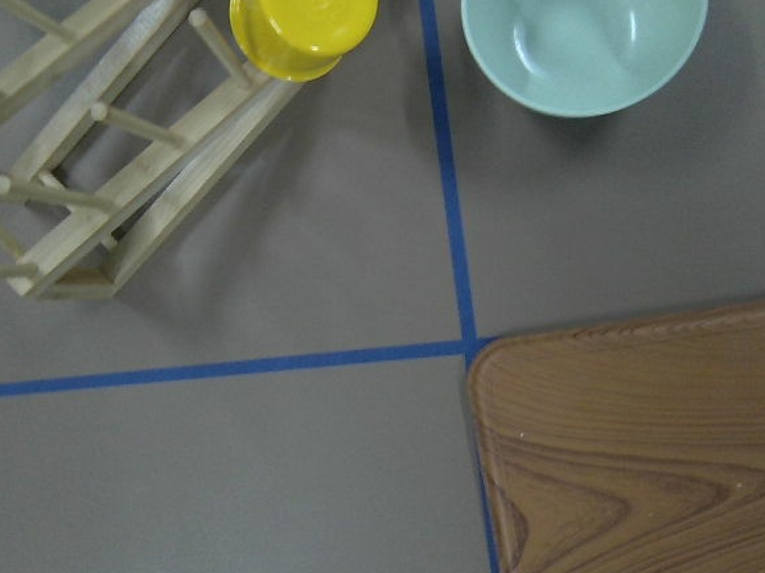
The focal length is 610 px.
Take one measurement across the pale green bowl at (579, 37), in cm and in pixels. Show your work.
Actual span ≈ 12.6 cm
Edge pixels: (467, 38), (698, 38)
Span in the image = 698 - 467 = 231 px
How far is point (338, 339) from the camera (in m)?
0.424
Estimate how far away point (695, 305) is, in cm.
38.8
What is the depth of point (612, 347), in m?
0.385
